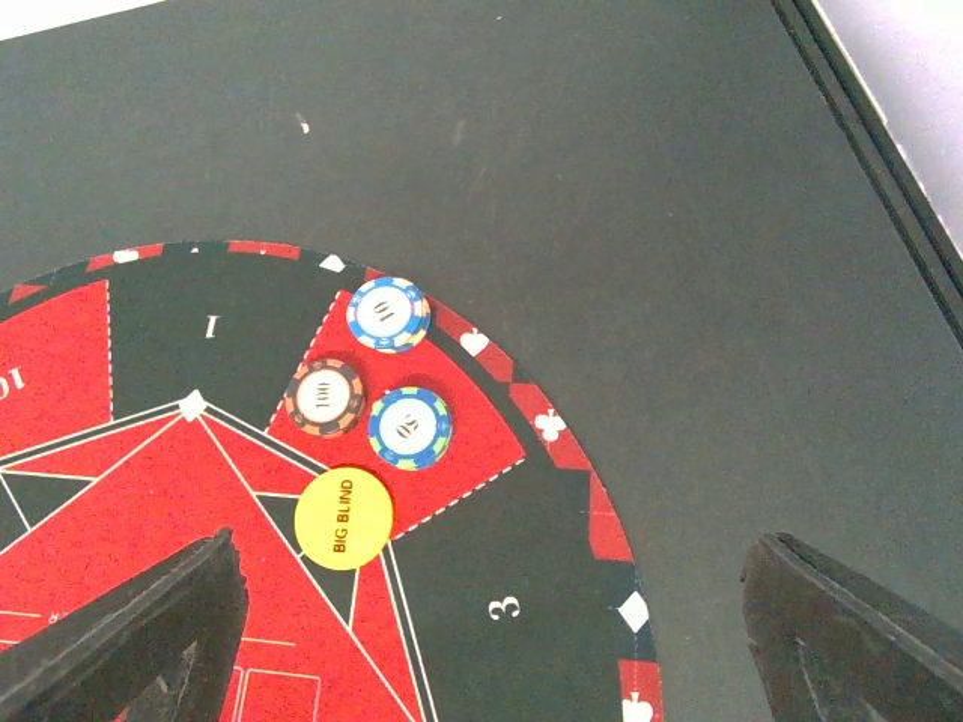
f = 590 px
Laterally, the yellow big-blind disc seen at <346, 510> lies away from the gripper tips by 6.8 cm left.
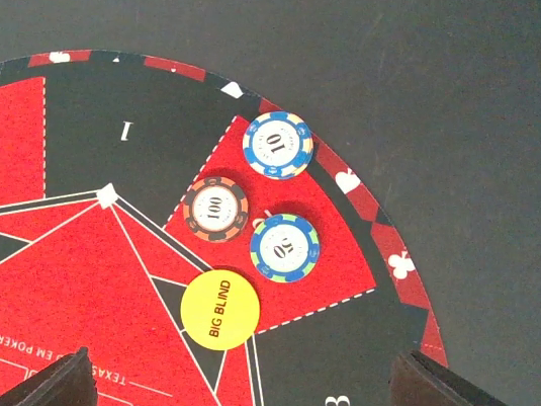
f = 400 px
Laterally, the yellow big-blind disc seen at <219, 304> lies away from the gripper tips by 1.2 cm left.
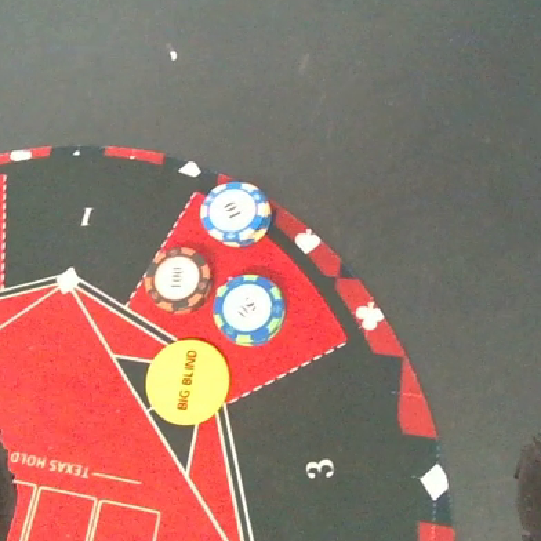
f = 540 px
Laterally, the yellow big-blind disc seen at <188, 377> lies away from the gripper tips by 4.1 cm left.
